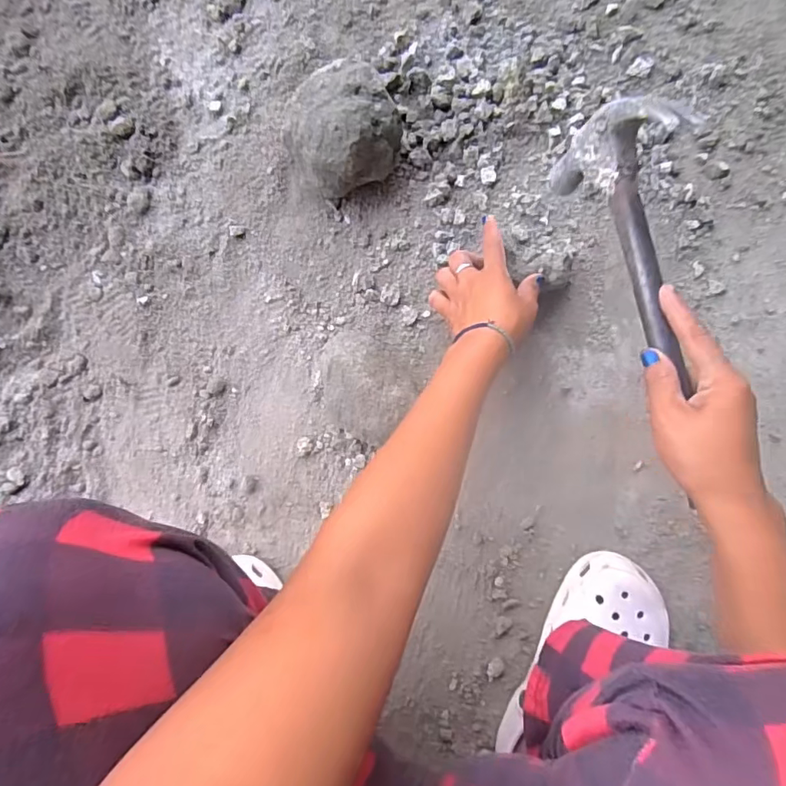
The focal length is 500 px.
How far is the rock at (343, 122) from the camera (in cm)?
50.5
